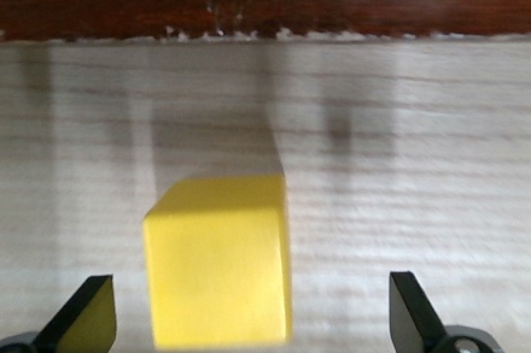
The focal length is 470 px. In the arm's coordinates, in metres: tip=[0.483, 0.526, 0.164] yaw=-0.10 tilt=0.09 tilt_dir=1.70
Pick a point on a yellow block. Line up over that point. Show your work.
Yellow block: pixel (217, 260)
Going straight down, the gripper lands at: (252, 281)
Gap right in the image ≈ -0.008 m
Gap up in the image ≈ 0.014 m
Image right, in the arm's axes = (cos(yaw), sin(yaw)) = (cos(-0.10), sin(-0.10)) = (0.995, -0.100)
Image up, in the arm's axes = (-sin(yaw), cos(yaw)) = (0.100, 0.995)
Move = gap right × image right + gap up × image up = -0.008 × (0.995, -0.100) + 0.014 × (0.100, 0.995) = (-0.007, 0.015) m
New position = tip + move = (0.483, 0.526) + (-0.007, 0.015) = (0.476, 0.541) m
Distance to move = √((-0.007)² + 0.015²) = 0.017 m
Lined up already (within 0.02 m)? 0.017 < 0.02, so yes
